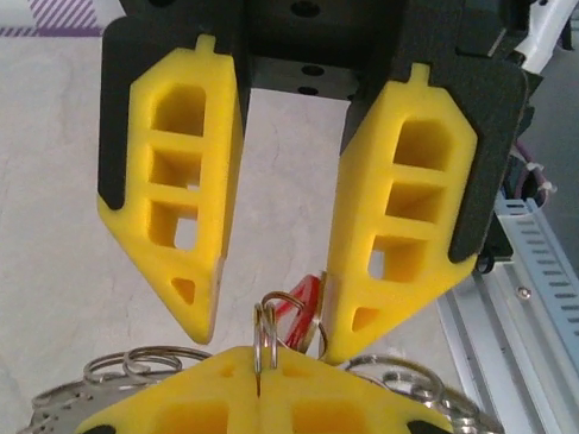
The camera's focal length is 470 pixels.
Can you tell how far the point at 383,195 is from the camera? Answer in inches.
Approx. 3.7 in
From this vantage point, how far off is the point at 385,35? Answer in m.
Approx. 0.101 m
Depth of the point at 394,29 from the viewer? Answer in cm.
Approx. 9.3 cm
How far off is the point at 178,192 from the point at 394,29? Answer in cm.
Approx. 5.4 cm
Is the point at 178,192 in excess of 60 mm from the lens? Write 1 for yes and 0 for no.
1
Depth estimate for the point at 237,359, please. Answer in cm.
Approx. 8.5 cm
